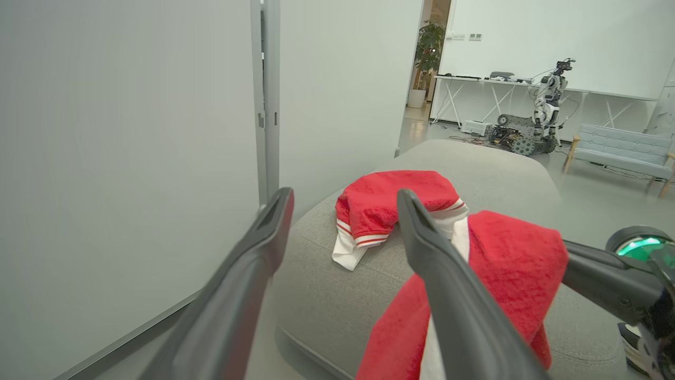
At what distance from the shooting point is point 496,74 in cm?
325.3

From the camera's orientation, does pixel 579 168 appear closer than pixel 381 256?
No

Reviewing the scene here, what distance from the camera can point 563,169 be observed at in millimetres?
2277

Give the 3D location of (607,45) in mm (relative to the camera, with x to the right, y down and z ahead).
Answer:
(2732, -1379, 2438)

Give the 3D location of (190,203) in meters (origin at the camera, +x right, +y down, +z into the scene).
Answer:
(-0.324, 0.048, 0.560)

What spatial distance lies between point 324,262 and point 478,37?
13.071 feet

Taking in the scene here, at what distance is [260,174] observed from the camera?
716mm

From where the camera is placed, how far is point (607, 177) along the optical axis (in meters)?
2.17

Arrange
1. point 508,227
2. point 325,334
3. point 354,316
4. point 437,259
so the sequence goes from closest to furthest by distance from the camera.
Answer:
point 437,259 < point 508,227 < point 354,316 < point 325,334

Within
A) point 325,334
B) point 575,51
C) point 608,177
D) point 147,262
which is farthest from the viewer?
point 575,51

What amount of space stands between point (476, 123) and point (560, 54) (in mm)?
1127

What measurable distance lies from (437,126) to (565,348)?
409.3 cm

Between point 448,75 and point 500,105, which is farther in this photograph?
point 448,75

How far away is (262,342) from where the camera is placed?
603 mm

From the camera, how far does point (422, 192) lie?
1.435 feet

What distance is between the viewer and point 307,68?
0.74 m

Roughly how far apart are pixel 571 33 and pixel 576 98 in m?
0.70

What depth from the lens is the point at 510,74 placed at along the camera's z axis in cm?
313.9

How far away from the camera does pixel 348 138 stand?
1.05 meters

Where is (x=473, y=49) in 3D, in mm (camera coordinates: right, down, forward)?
(1809, -1759, 3384)

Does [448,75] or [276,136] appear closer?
[276,136]

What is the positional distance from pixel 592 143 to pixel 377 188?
2518 mm

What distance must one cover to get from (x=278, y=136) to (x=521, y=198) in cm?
64.6
